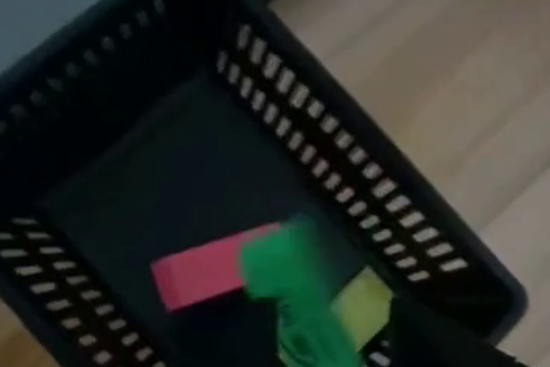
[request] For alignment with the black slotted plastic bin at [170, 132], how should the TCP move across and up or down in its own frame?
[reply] left 5.7 cm; up 2.8 cm
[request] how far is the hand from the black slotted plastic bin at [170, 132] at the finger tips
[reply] 11.4 cm
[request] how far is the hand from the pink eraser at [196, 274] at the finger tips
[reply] 8.3 cm
